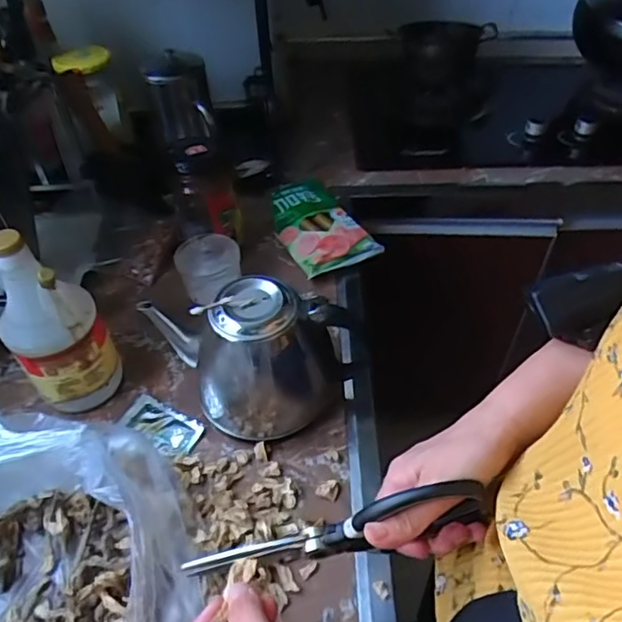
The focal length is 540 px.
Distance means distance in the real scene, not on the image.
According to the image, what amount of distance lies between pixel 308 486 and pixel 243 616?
0.233m

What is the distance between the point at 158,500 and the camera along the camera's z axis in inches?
19.41

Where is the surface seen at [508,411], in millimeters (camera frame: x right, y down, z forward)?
(127, 64, 347)

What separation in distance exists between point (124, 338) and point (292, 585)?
1.151 feet

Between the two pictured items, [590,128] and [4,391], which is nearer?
[4,391]

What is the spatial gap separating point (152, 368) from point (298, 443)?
21.0 centimetres

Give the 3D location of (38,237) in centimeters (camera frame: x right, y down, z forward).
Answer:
(-39.7, -10.7, 80.5)

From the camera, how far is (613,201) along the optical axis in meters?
0.892

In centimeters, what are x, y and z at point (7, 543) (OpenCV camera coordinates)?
(-27.2, 20.9, 50.6)

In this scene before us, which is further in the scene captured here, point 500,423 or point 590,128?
point 590,128

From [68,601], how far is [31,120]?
0.563 m

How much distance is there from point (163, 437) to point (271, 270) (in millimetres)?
273

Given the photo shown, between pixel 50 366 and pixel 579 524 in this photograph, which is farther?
pixel 50 366

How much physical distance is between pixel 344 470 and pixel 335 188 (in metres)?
0.483

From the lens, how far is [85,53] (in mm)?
789

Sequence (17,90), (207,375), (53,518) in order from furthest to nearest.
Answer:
(17,90) > (207,375) > (53,518)

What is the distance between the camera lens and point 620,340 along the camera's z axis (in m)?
0.259

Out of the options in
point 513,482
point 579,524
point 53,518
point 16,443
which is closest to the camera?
point 579,524

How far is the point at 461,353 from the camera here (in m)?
1.082

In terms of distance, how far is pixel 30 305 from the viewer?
0.507 metres

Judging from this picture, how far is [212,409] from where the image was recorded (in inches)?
22.87

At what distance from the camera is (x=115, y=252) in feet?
2.421

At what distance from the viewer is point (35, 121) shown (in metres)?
0.707
